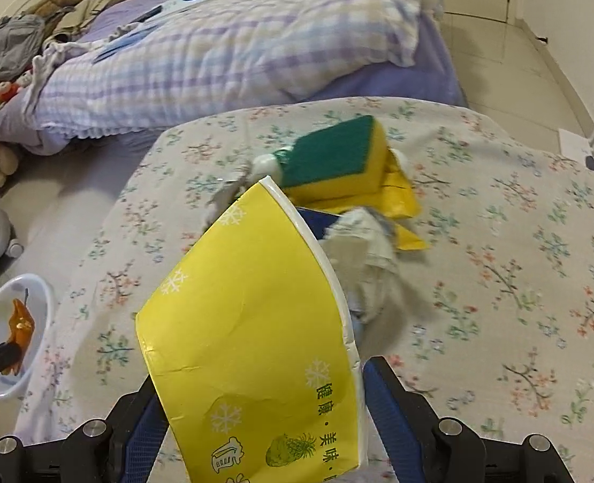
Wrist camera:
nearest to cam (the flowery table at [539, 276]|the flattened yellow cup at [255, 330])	The flattened yellow cup
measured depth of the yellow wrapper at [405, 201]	240 mm
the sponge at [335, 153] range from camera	249 mm
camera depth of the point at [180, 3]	736 mm
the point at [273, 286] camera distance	103 mm
